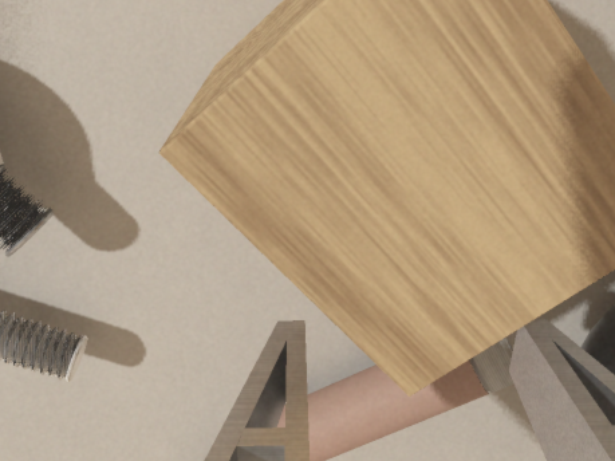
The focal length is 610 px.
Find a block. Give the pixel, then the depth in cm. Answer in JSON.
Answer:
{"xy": [422, 146], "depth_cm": 7.7}

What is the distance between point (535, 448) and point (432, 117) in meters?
0.136

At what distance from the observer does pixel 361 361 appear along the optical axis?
16.1 centimetres

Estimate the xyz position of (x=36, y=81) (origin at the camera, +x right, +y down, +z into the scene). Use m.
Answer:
(-0.057, -0.032, 0.128)

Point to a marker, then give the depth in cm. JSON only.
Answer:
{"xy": [387, 408], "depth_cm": 14.7}

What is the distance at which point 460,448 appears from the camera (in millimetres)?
175

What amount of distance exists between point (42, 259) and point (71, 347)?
23 mm

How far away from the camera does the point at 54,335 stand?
14.3cm

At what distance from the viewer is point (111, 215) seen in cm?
14.2

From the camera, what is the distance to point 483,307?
0.287 feet

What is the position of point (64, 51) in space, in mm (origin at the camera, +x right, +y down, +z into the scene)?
(-50, -37, 125)

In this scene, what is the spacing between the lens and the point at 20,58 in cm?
12.6

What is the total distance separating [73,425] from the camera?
6.76 inches

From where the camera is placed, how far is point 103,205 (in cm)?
14.1

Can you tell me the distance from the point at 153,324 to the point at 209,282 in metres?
0.020
